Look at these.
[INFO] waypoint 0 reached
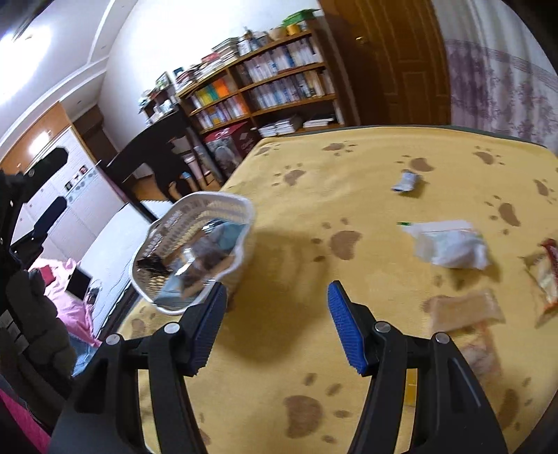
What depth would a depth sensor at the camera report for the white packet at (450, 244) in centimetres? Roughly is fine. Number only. 15
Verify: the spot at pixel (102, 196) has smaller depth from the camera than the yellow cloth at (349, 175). No.
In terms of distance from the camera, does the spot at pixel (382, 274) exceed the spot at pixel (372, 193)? No.
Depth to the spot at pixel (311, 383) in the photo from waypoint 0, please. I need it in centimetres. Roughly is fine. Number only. 16
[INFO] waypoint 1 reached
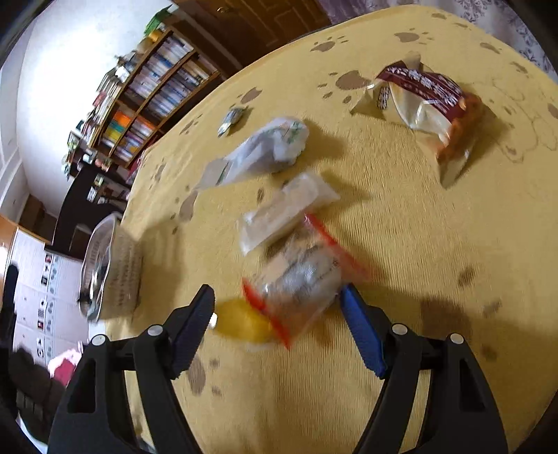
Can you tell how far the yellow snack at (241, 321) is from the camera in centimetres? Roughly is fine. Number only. 12
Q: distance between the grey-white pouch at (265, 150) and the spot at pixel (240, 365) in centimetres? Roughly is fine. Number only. 17
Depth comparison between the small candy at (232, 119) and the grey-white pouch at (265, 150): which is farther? small candy
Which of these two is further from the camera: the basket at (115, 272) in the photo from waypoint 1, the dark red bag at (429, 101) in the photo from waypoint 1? basket
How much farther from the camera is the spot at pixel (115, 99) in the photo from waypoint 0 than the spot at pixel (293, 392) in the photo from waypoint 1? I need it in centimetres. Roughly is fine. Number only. 251
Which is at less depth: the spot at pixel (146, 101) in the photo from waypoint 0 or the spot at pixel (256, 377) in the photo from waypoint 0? spot at pixel (256, 377) in the photo from waypoint 0
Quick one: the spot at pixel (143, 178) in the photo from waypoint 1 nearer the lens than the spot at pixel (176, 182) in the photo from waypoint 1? No.
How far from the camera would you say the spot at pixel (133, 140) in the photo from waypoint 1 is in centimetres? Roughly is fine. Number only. 165
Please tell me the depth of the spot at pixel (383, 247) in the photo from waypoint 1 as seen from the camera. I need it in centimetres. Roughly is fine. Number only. 12
